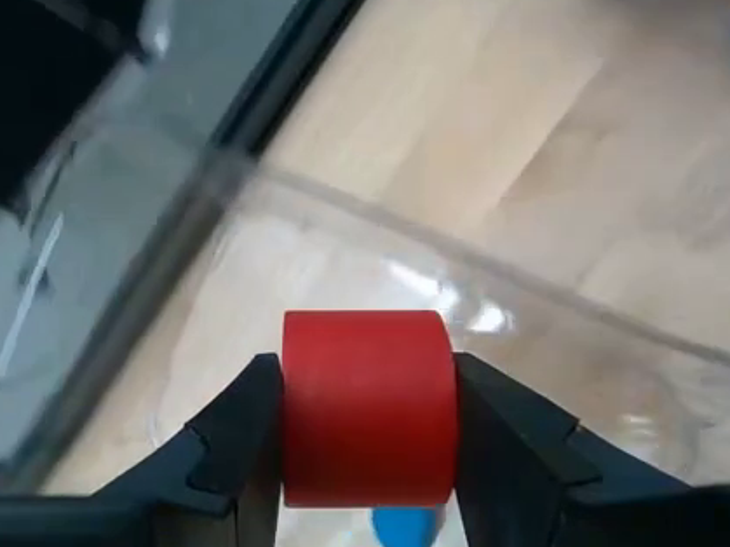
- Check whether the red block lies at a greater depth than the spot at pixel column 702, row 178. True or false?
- False.
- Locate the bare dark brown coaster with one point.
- No bare dark brown coaster in this image.
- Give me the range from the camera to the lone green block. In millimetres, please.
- Can't see any lone green block.
